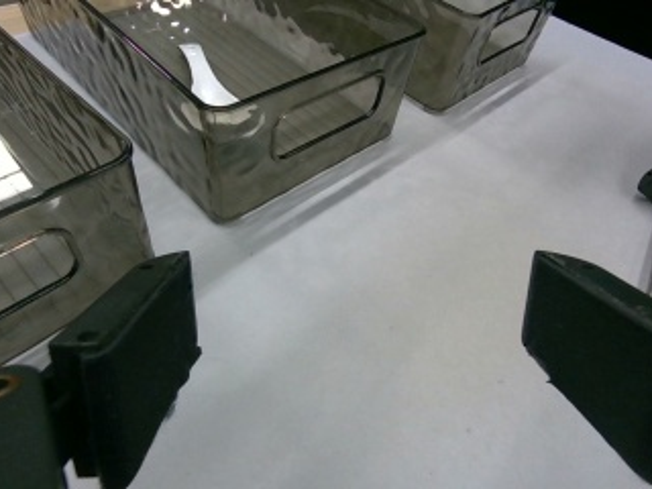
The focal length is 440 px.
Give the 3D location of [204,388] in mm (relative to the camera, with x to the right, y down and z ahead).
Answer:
(-52, 61, 189)

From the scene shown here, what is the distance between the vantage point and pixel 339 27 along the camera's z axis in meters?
0.307

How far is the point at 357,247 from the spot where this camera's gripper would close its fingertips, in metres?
0.135

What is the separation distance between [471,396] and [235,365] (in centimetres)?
10.8

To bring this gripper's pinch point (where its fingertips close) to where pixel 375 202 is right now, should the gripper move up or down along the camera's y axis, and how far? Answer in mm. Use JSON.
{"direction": "up", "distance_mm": 33}

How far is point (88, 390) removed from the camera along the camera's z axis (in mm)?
63

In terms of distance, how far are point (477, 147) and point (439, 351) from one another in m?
0.172

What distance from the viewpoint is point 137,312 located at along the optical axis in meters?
0.072

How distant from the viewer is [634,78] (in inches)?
16.73

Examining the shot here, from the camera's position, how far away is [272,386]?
0.193 m

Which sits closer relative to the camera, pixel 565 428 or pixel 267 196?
pixel 565 428

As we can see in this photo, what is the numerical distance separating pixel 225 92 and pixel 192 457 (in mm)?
225

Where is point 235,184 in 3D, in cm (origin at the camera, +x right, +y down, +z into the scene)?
(-4.7, -3.1, 22.7)

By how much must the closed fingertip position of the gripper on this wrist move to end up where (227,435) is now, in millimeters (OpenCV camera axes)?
(-49, 69, 64)

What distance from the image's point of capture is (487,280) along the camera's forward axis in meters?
0.246

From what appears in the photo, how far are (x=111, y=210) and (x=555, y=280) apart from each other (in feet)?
0.510

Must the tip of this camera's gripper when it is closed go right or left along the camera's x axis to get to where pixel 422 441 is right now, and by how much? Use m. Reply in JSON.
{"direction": "right", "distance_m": 0.031}

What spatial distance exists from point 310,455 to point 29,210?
0.136 meters

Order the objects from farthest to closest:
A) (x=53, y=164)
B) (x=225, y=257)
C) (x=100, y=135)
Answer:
(x=53, y=164)
(x=225, y=257)
(x=100, y=135)

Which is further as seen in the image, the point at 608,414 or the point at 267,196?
the point at 267,196

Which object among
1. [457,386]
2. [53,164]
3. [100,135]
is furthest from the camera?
[53,164]

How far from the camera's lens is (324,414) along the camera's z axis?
0.188 metres

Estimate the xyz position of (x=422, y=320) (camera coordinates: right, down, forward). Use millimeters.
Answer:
(49, 39, 223)

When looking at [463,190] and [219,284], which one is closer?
[219,284]

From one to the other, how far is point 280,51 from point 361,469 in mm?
317

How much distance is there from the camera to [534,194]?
0.973 ft

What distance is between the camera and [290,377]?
0.196 m
